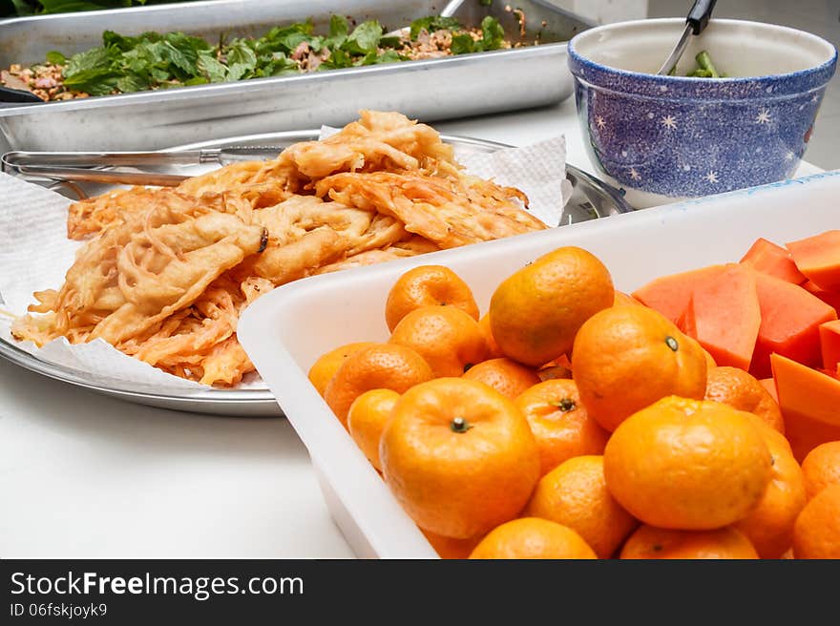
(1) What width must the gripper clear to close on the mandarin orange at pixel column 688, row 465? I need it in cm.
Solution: about 6.5 centimetres
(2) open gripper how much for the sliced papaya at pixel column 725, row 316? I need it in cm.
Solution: about 3.9 centimetres
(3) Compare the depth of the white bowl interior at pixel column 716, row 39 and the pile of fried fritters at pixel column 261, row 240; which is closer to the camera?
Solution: the pile of fried fritters
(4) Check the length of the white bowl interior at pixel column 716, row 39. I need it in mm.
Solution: about 170 millimetres
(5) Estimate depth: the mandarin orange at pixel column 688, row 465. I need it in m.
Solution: about 0.495 metres
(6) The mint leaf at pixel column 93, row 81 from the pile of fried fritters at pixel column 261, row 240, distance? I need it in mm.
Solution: about 459 millimetres
